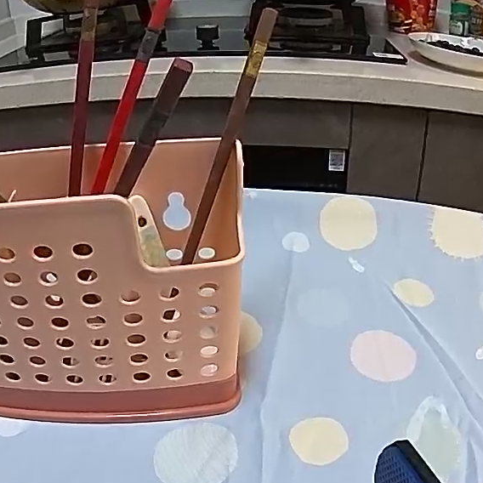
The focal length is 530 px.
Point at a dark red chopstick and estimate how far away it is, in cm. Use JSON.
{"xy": [162, 4], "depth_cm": 24.1}
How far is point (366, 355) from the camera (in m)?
0.333
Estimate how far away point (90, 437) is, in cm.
30.0
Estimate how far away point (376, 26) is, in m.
0.989
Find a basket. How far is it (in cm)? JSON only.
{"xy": [44, 311], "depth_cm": 26.2}
